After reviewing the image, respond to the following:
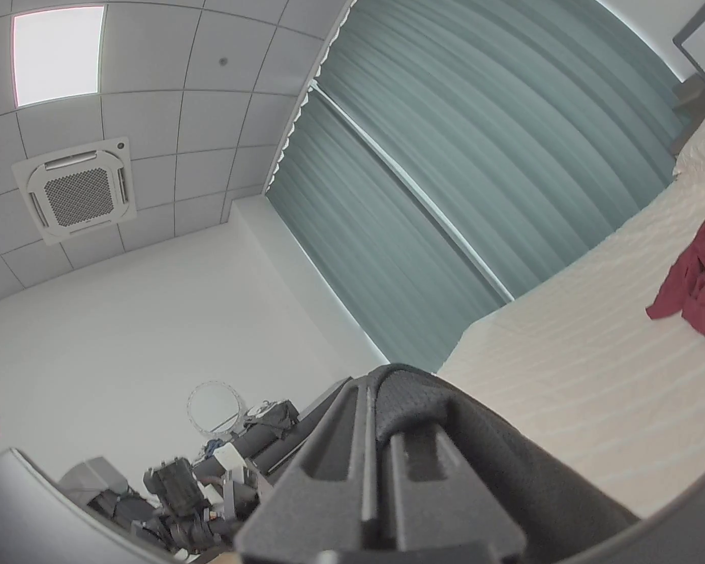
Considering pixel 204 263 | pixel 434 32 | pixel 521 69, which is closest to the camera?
pixel 521 69

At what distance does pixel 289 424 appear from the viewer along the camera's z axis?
2.07m

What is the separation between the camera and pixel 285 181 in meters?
2.92

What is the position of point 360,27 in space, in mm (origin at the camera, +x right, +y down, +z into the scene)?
(33, -2076, 1561)

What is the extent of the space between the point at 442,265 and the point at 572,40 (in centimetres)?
181.0

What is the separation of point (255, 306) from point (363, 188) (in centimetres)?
172.0

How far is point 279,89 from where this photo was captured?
2003 mm

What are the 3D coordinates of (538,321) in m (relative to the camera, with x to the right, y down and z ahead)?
(0.799, 0.195, 0.992)

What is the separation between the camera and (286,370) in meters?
2.67

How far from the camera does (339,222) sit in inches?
102.16

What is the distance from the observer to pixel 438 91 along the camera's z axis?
1.46 metres

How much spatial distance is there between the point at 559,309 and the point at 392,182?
1542mm

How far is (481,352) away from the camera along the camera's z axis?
47.77 inches

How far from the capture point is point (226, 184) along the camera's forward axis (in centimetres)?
269.7

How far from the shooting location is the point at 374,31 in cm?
151.0

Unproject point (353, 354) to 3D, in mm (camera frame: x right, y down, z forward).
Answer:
(7, 775, 2795)

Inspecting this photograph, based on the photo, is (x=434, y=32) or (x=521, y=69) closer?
(x=521, y=69)

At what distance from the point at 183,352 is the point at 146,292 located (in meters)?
0.76

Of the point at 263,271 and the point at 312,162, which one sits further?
the point at 263,271

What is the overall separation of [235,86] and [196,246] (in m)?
1.88

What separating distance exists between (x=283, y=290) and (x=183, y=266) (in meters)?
1.19

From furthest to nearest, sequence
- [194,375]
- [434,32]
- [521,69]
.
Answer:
[194,375] → [434,32] → [521,69]

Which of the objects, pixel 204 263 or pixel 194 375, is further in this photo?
pixel 204 263
